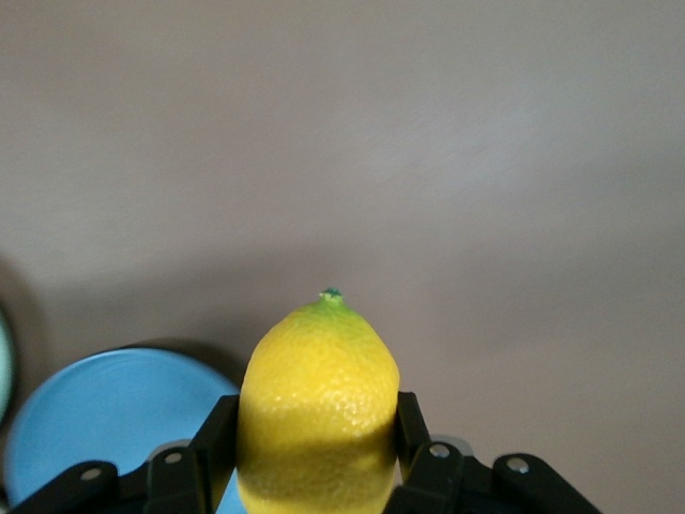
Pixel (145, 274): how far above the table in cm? Around 0.0 centimeters.
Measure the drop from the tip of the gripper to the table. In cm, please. Around 16.6 centimeters.
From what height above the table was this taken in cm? Around 32.2 centimeters.
